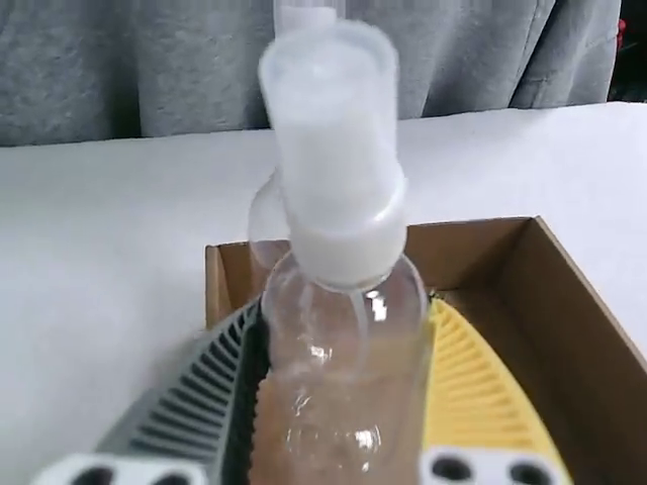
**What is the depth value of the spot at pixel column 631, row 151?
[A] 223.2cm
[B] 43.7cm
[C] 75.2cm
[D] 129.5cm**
B

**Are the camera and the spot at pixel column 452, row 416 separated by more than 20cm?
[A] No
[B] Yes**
A

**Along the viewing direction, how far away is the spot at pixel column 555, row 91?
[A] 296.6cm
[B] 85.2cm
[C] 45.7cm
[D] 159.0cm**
C

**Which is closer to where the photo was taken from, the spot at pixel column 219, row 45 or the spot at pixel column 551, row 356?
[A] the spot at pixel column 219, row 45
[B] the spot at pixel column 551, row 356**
B

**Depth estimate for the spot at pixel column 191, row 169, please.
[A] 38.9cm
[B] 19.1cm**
A

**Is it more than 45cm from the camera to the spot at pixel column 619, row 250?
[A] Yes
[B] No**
B

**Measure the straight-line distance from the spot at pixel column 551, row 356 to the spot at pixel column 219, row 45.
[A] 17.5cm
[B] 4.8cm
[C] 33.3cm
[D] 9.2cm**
C

